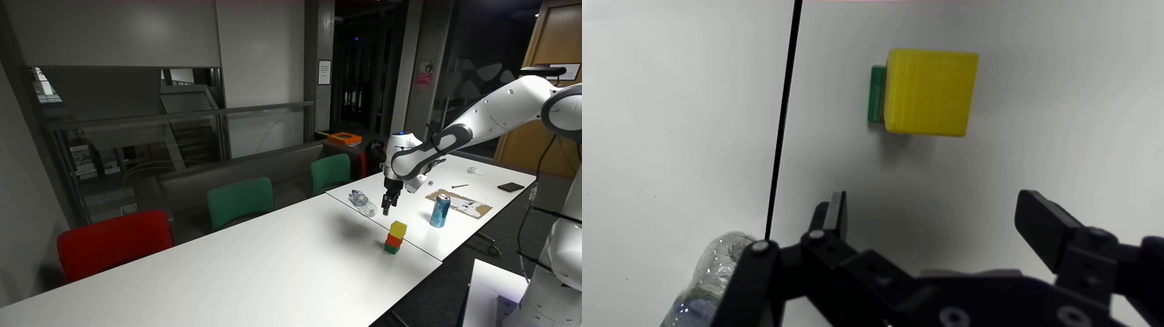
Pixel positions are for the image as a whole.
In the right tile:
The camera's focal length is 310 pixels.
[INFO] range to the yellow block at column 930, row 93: 0.181 metres
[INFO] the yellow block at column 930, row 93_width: 0.050 metres
